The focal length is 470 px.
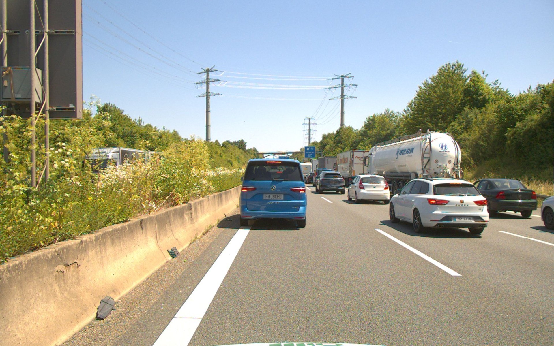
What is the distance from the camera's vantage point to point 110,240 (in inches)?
223

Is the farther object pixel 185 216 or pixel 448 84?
pixel 448 84

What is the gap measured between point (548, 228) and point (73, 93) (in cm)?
1328

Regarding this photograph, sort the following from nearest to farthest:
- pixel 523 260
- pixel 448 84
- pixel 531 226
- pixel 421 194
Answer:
pixel 523 260
pixel 421 194
pixel 531 226
pixel 448 84

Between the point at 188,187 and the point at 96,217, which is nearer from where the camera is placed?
the point at 96,217

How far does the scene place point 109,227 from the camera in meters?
6.20

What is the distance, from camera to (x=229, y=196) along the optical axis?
18.0 metres

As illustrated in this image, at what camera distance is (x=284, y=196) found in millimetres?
12425

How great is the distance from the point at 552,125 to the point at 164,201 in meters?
35.4

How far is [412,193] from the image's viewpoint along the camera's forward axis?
1356cm

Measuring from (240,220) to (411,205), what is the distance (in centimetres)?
531

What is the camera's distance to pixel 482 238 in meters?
11.4

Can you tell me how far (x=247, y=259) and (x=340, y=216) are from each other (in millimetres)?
9175

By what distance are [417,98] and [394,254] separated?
6553cm

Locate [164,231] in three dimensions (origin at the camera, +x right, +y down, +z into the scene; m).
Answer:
(-2.05, 1.03, 8.19)

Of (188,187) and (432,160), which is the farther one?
(432,160)

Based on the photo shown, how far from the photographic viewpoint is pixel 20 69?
5.95 m

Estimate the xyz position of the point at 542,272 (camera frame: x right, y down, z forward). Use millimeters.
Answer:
(4175, 1558, 7454)

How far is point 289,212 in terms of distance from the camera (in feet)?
41.1

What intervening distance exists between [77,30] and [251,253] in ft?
15.4

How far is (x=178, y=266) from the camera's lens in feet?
24.5

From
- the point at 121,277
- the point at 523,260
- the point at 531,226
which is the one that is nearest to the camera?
the point at 121,277

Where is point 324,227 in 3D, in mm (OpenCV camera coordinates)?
(1227, 1582, 13401)
